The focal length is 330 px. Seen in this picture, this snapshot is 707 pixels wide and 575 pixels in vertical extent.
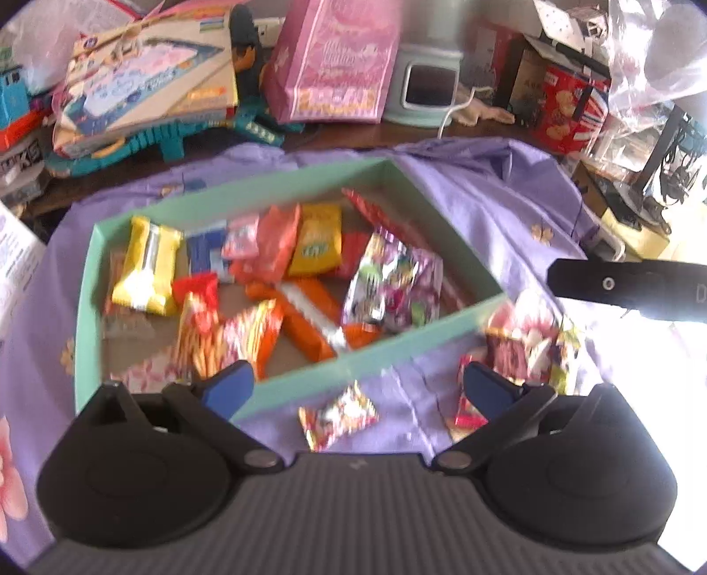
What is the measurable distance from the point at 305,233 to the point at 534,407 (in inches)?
12.13

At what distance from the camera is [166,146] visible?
17.17 inches

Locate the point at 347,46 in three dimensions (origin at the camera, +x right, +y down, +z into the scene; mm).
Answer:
(-13, -374, 420)

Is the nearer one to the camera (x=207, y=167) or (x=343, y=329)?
(x=343, y=329)

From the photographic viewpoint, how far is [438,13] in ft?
1.41

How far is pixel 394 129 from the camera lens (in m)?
0.59

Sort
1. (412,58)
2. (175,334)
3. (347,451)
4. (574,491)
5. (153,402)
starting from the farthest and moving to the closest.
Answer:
(412,58), (175,334), (347,451), (153,402), (574,491)

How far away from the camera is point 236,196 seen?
358 mm

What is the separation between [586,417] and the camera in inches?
2.58

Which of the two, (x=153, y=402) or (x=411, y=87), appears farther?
(x=411, y=87)

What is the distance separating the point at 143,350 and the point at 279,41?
0.52m

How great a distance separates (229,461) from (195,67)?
553 millimetres

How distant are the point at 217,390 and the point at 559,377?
0.30 meters

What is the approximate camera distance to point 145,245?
0.29 meters

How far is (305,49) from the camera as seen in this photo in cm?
39.7

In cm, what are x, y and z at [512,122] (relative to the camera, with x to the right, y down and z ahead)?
(40.1, -41.5, 70.1)

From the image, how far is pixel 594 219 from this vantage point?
0.46 m

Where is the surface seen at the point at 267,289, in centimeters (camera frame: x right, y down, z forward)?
(-8.2, 0.5, 29.8)

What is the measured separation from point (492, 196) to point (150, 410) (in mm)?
529

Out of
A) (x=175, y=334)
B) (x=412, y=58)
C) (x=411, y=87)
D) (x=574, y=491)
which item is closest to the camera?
(x=574, y=491)

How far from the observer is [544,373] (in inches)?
11.56

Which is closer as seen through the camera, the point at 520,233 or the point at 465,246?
the point at 465,246

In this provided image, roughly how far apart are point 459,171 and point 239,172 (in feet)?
1.18
